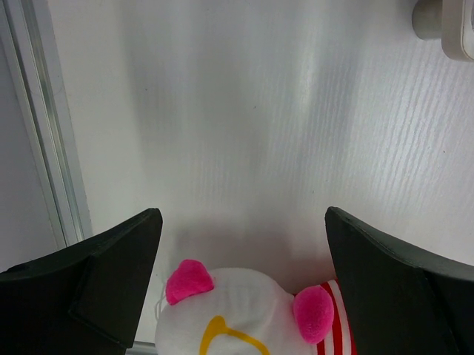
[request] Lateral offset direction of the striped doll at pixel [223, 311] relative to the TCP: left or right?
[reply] Left.
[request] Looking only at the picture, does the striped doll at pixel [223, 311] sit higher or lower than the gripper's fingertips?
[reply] Lower.
